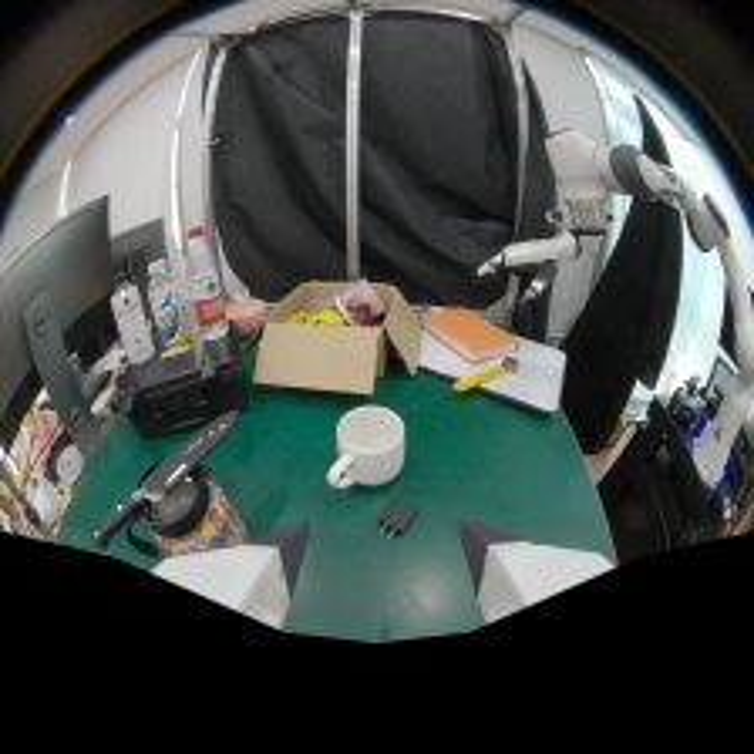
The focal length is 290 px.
Q1. Seen from the camera, does the orange book @ (469, 334) appear closer or farther than the white mug @ (371, 439)?
A1. farther

Q2. Does the white mug @ (371, 439) measure narrower than 100 mm?
A2. Yes

Q3. Compared with the orange book @ (469, 334), which side is the cardboard box @ (314, 358) on in the image, left or right?
A3. left

Q4. camera frame: the location of the cardboard box @ (314, 358) relative to the white mug @ (371, 439), as left/right, up/down, forward/back distances? Measure in millimetres. Count right and up and forward as positive.
A4. (-107, +126, +108)

